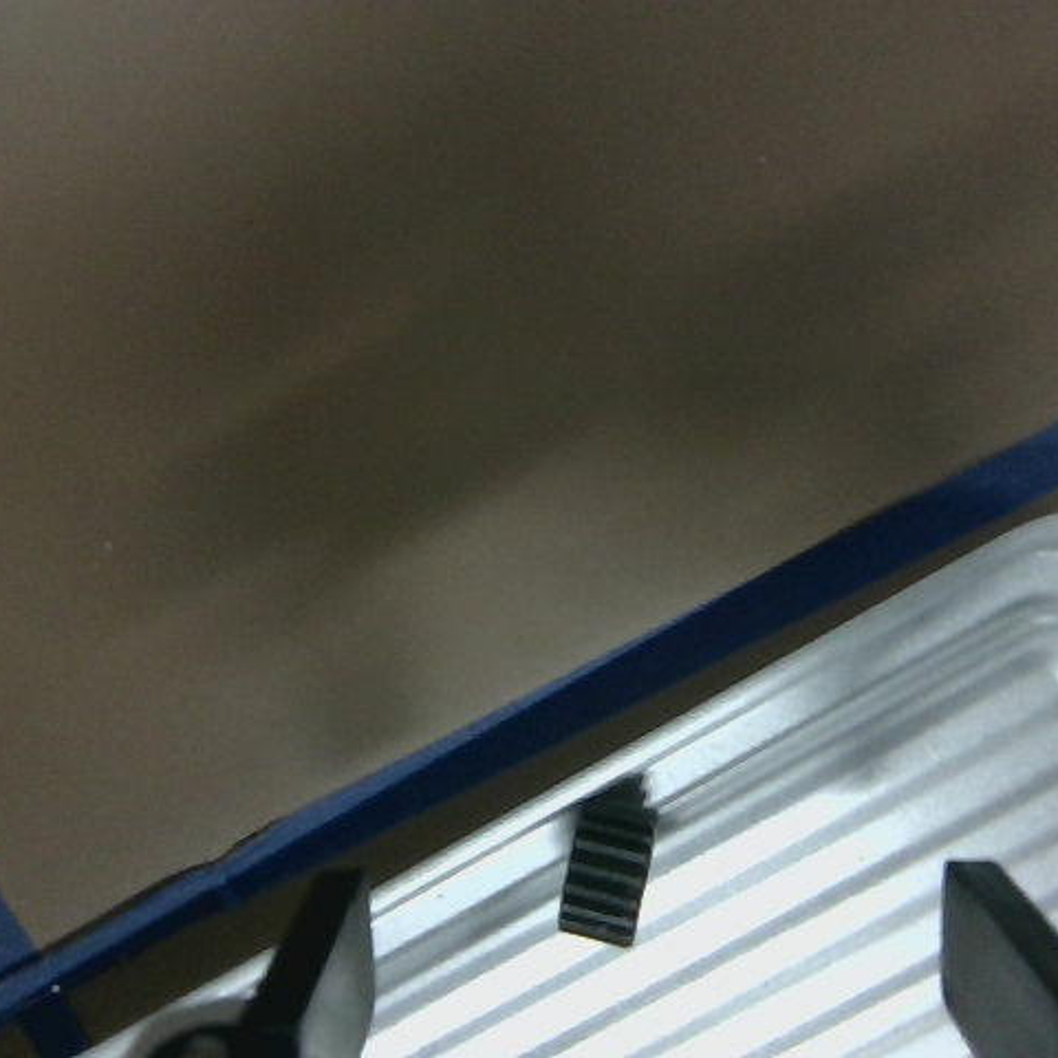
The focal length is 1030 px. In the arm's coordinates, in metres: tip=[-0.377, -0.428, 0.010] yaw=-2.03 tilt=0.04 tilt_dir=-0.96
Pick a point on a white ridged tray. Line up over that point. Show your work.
White ridged tray: at (1052, 710)
Going straight down, the gripper lands at: (650, 898)
Error right in the image ≈ 0.069 m
Error up in the image ≈ 0.025 m
Image right, in the arm's axes = (cos(yaw), sin(yaw)) = (cos(-2.03), sin(-2.03)) = (-0.443, -0.896)
Image up, in the arm's axes = (-sin(yaw), cos(yaw)) = (0.896, -0.443)
Move = error right × image right + error up × image up = 0.069 × (-0.443, -0.896) + 0.025 × (0.896, -0.443) = (-0.008, -0.073) m
Goal = tip + move = (-0.377, -0.428) + (-0.008, -0.073) = (-0.385, -0.501) m
Distance to move = √((-0.008)² + (-0.073)²) = 0.073 m
Lined up before moving (within 0.02 m)? 0.073 ≥ 0.02, so no
